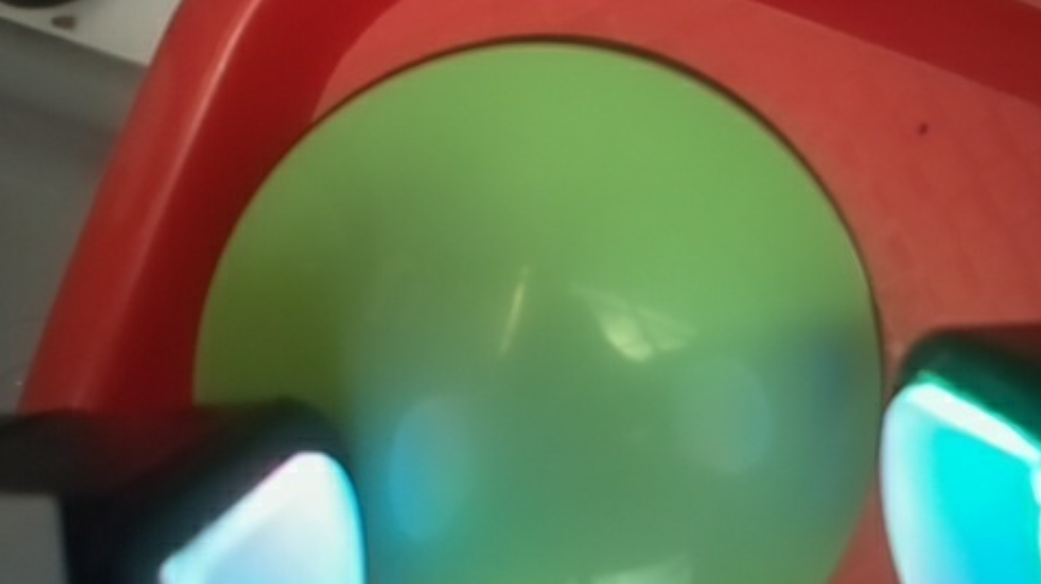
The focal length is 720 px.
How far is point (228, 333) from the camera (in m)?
0.071
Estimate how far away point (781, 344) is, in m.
0.073
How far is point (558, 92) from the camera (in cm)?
7.5
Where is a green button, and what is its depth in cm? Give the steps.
Position in the image: (552, 326)
Opposite edges: (197, 366), (877, 371)
Span in pixels = sqrt((877 - 197)**2 + (371 - 366)**2) = 680 px
Physical span ~ 6.9 cm
Distance from the camera = focal length * physical span / span in pixels = 720 * 6.9 / 680 = 7.3 cm
